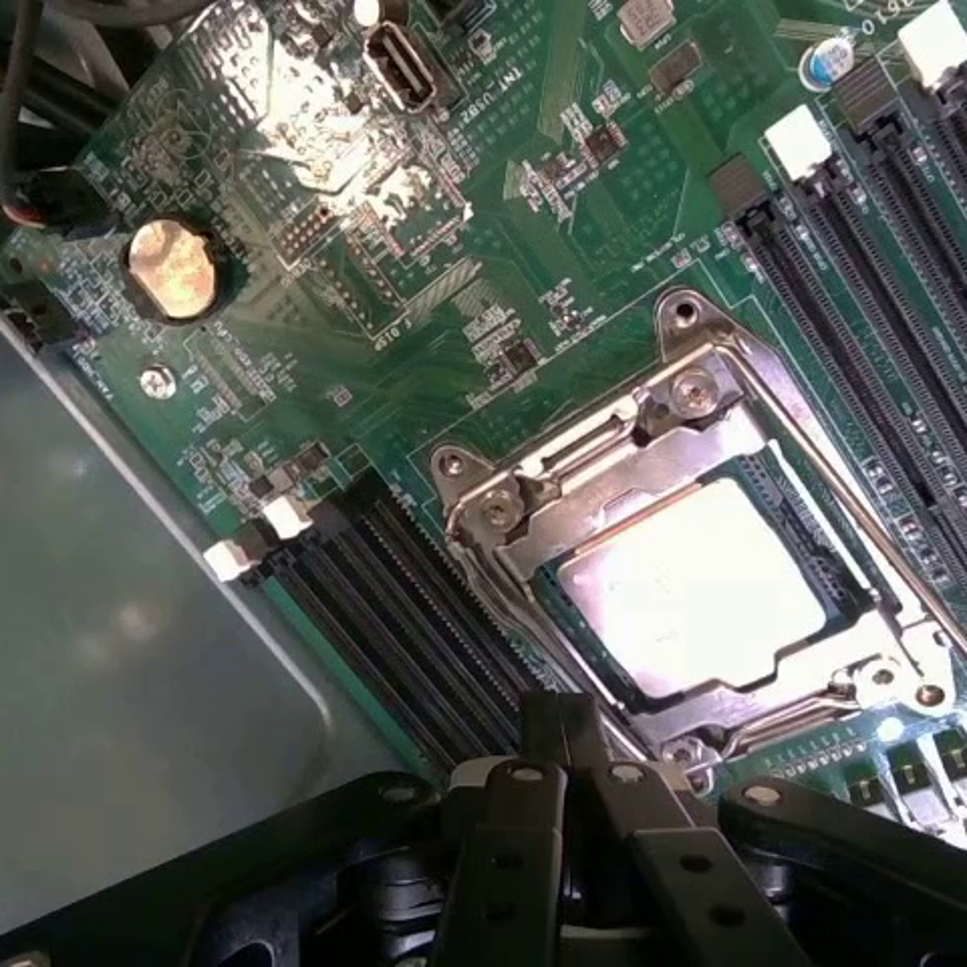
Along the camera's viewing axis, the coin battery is 16.0 centimetres out.
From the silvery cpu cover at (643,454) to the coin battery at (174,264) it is 10.1 centimetres.
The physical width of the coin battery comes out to 2.0 centimetres.
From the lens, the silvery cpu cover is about 14.9 centimetres away.
